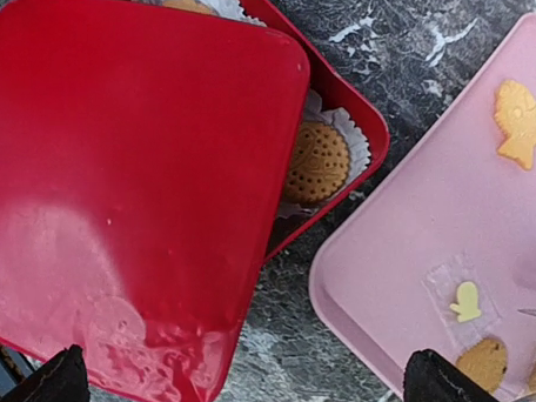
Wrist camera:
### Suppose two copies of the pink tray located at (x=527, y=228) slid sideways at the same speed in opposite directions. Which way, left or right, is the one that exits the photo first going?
right

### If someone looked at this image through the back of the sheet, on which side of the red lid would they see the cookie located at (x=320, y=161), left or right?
left

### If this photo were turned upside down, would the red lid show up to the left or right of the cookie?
right

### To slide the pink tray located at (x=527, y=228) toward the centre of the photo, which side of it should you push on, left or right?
right

